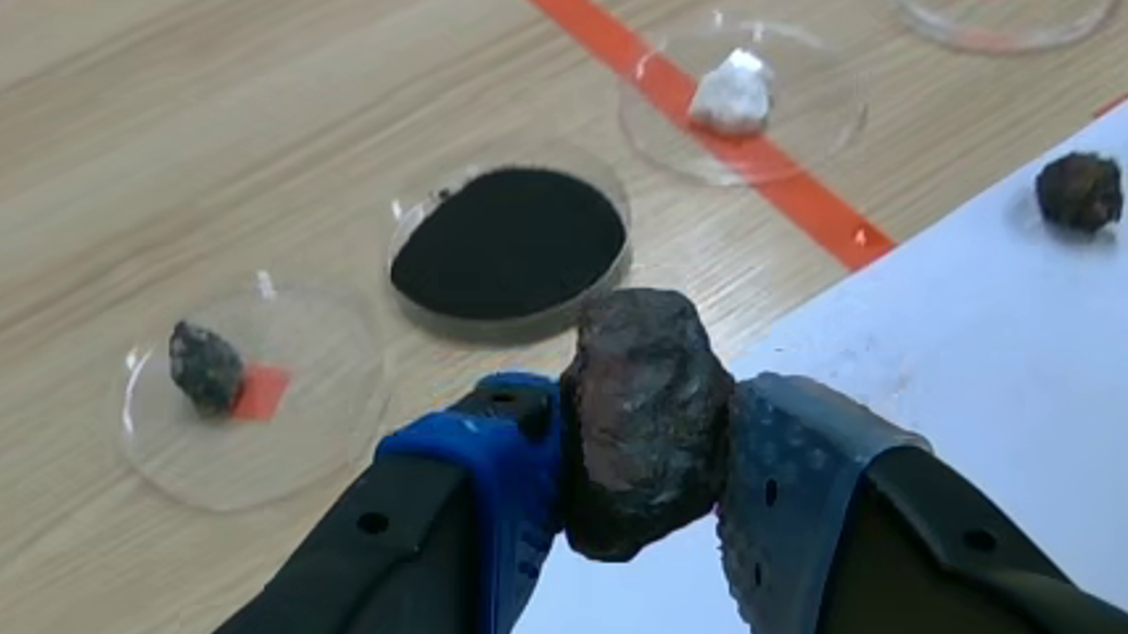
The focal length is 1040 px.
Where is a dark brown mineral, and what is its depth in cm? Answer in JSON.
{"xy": [1079, 188], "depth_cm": 32.4}
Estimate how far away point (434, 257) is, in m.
0.360
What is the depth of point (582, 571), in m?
0.289
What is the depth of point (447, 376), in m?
0.333
